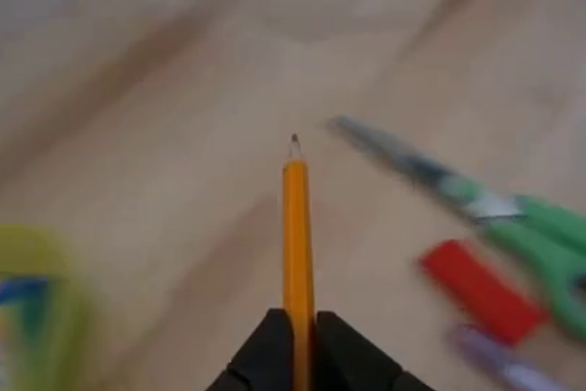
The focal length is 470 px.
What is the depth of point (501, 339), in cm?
18.1
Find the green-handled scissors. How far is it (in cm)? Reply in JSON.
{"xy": [580, 252], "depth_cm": 19.4}
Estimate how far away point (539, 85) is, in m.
0.256
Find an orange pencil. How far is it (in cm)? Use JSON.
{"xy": [298, 302], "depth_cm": 10.3}
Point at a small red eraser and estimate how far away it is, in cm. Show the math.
Pixel: (507, 315)
Edges: (430, 251), (529, 331)
Apparent size = sqrt((529 - 430)^2 + (331 - 251)^2) = 127 px
True size: about 4.9 cm
Distance from the camera = focal length * true size / apparent size = 470 * 4.9 / 127 = 18.1 cm
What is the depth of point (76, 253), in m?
0.212
